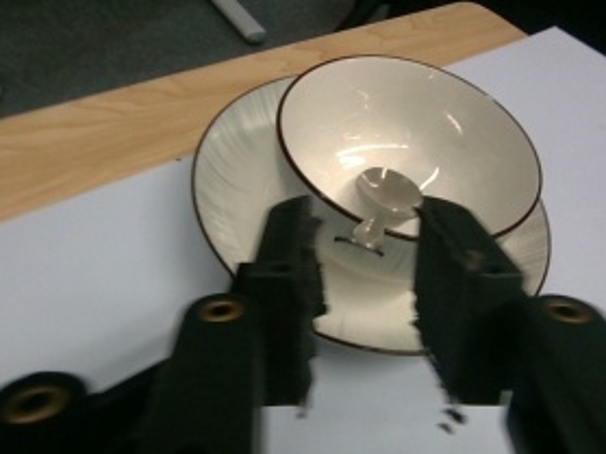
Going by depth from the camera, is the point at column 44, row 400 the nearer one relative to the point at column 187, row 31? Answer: yes
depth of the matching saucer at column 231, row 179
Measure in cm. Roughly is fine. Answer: about 24 centimetres
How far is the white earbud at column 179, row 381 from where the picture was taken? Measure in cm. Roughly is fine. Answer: no white earbud in view
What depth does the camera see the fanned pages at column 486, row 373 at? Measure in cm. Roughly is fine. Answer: not in the image
